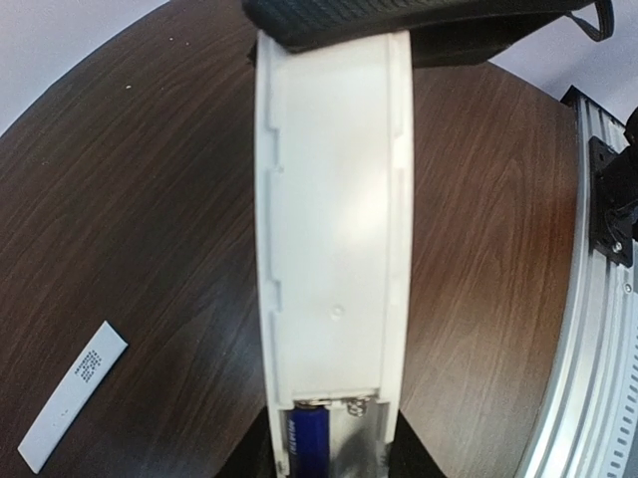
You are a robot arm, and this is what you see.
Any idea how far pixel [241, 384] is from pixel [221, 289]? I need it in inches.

Estimated: 2.8in.

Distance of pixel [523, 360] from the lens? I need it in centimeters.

The camera is 23.4cm from pixel [523, 360].

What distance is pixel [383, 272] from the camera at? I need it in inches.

Close to 2.5in.

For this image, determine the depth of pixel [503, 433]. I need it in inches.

About 8.2in from the camera.

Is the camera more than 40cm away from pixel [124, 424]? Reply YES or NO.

NO

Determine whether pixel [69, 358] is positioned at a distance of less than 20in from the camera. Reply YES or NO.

YES

